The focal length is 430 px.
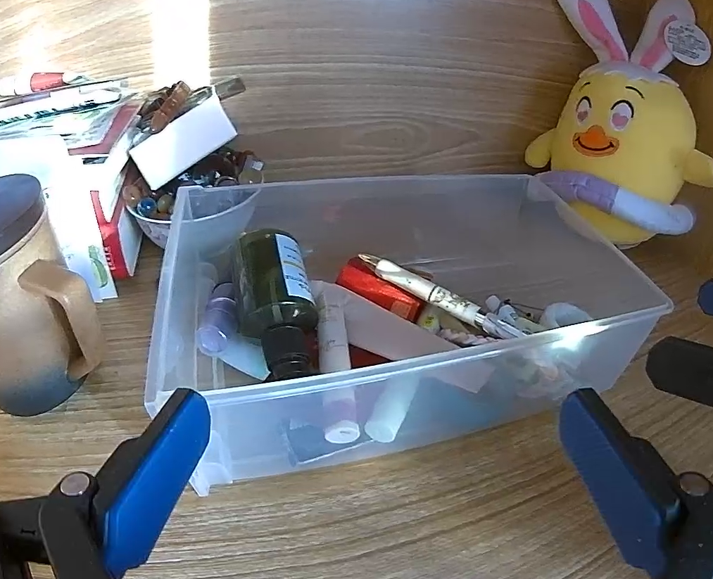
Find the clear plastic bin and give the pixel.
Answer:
(583, 379)

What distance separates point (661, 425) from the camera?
0.216 meters

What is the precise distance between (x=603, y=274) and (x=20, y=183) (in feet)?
1.144

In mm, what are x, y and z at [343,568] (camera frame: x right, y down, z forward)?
(-7, 121, 160)

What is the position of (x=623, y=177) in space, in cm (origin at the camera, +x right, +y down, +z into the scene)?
(22.5, -9.3, 30.7)

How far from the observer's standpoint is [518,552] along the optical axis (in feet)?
0.539

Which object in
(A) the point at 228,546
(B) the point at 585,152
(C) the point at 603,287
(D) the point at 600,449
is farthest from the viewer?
(B) the point at 585,152

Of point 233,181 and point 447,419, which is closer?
point 447,419

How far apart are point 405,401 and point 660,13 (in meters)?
0.444

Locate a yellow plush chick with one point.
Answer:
(622, 146)

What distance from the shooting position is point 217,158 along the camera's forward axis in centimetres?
31.2

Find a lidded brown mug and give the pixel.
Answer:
(0, 302)

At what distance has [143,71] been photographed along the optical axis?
28.8 cm

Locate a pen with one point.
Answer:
(428, 293)

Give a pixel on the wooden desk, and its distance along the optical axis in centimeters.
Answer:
[386, 576], 15.8 centimeters

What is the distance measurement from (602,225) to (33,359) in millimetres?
426

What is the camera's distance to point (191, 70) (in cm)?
30.1

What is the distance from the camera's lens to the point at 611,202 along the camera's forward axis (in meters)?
0.301

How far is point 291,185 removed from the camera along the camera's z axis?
26.4 centimetres

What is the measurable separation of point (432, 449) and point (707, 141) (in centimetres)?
39.8

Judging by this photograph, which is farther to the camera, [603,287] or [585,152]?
[585,152]

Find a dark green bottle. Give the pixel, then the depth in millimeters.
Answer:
(272, 283), 213 millimeters

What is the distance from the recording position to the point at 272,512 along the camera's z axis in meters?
0.180
